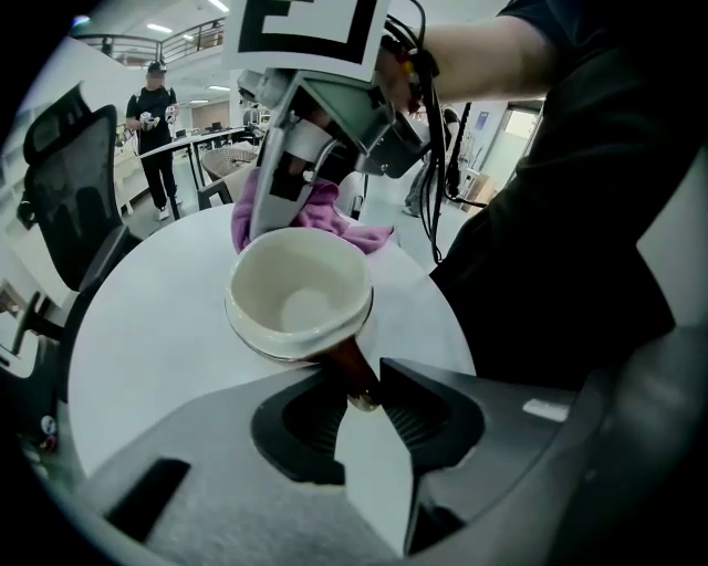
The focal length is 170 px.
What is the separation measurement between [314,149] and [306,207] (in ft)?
0.22

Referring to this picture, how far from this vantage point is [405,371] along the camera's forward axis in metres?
0.07

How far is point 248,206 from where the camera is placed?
116 mm

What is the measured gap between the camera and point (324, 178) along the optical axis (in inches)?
5.53

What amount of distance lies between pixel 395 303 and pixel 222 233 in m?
0.27

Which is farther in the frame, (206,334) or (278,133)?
(206,334)

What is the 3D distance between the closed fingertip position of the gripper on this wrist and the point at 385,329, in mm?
70

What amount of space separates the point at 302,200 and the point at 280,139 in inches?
1.69

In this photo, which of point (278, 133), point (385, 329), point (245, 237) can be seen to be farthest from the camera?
point (385, 329)

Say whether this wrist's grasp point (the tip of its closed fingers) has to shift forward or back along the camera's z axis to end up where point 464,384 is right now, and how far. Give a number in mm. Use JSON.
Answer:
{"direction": "back", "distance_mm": 55}

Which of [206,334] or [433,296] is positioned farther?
[433,296]

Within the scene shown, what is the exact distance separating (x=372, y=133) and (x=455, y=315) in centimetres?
23.2

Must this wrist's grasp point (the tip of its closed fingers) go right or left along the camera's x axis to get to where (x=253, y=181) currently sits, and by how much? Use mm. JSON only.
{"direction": "left", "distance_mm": 95}

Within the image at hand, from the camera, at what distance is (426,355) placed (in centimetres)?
16.5

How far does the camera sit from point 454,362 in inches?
6.50

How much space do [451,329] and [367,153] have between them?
0.21 m

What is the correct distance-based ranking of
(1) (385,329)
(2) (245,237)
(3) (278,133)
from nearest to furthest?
(3) (278,133) → (2) (245,237) → (1) (385,329)

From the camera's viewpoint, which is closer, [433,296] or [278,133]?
[278,133]

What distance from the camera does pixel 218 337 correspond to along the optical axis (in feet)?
0.41

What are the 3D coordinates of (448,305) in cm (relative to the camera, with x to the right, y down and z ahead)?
(12.8, 3.5, 22.0)

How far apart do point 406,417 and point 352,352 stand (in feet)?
0.15

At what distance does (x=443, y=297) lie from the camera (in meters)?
0.23

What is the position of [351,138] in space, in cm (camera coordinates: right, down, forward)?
(-0.4, -8.2, 7.8)

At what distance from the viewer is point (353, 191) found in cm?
57.0

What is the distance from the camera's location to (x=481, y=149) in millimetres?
2800

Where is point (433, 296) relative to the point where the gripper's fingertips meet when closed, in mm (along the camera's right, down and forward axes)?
(98, -31, 115)

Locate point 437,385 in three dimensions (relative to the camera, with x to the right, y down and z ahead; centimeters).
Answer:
(3.2, 4.3, 5.8)
